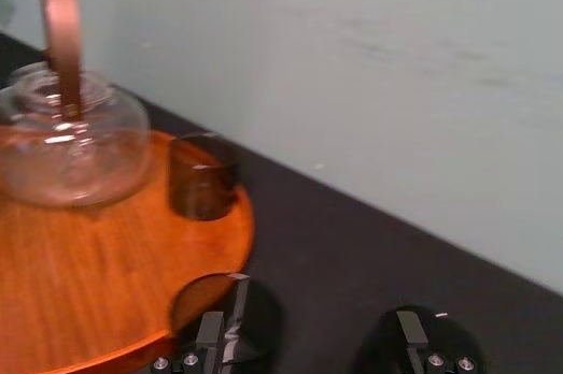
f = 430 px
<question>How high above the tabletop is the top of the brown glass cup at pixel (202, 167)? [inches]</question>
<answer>2.4 inches</answer>
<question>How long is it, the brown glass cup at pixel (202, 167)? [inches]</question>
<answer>3.3 inches</answer>
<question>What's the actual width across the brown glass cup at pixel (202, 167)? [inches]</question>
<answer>2.3 inches</answer>
